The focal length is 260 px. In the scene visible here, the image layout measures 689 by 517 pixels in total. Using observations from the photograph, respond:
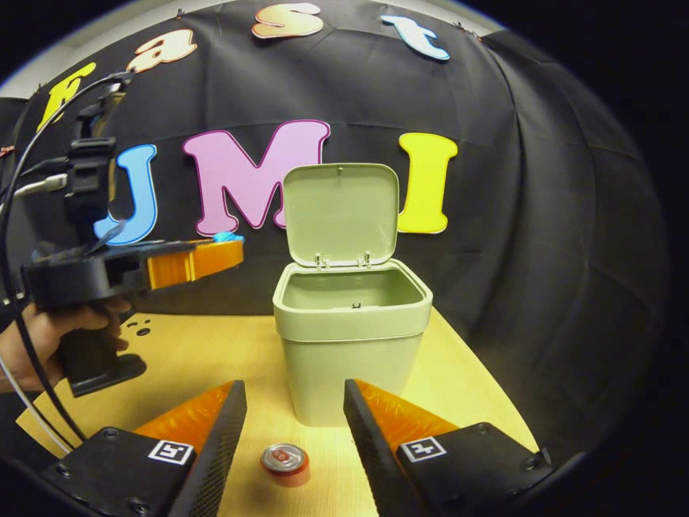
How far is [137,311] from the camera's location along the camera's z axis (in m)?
0.676

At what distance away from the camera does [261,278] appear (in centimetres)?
66.0

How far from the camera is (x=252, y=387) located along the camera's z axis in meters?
0.434

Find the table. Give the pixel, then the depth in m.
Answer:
[228,355], 0.534 m

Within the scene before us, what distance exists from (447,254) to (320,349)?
0.544 metres

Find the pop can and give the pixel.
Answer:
(284, 462)

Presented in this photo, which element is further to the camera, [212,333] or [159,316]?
[159,316]

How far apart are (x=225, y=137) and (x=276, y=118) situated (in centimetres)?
12.4

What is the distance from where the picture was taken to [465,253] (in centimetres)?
69.6

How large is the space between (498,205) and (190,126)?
84.4 centimetres

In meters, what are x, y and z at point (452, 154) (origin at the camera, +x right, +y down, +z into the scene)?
(0.287, -0.297, 0.552)

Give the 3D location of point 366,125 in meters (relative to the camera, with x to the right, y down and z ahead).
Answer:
(0.067, -0.344, 0.508)

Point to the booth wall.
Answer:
(521, 222)

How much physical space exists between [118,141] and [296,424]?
859mm

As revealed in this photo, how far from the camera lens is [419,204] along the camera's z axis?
0.609 m

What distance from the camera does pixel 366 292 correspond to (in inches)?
19.02

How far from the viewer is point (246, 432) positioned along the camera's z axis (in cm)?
31.6

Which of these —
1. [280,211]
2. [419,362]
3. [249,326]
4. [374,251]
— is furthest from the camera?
[249,326]

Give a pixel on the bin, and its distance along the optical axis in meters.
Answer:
[351,344], 0.274 meters

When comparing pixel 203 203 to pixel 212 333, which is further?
pixel 212 333

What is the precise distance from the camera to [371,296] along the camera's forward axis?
19.19 inches
